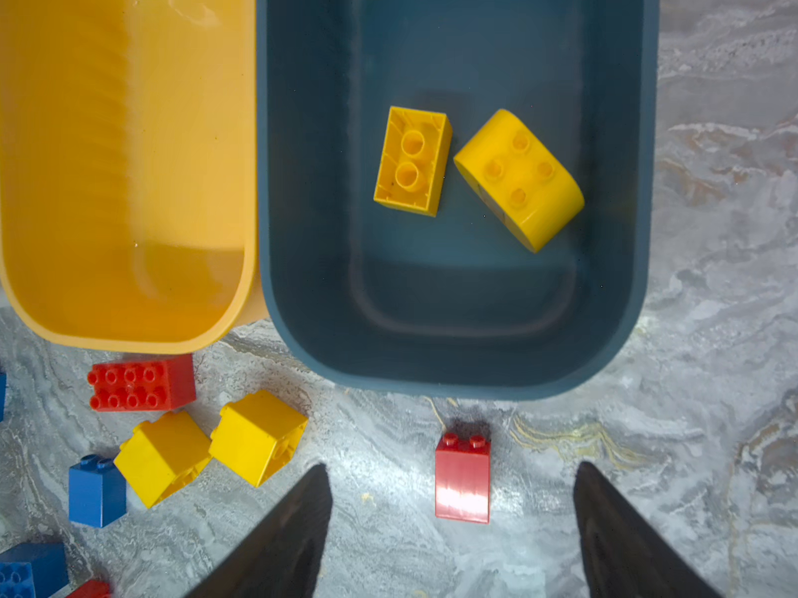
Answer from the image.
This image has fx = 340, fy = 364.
### Please indicate whether the gripper jaws are to the right or left of the dark teal plastic tub seen at (411, 304) in the image. Answer in JSON.
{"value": "right"}

### Quick one: is the yellow brick seen at (255, 439) right or left of the gripper in the frame? Answer in JSON.
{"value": "left"}

### Taking the red plastic brick seen at (461, 457) as the reference point, is the yellow brick seen at (255, 439) to the right or to the left in the picture? Answer in JSON.
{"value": "left"}

### Against the red plastic brick seen at (461, 457), is the dark teal plastic tub seen at (411, 304) down or up in the picture? Answer in JSON.
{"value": "up"}

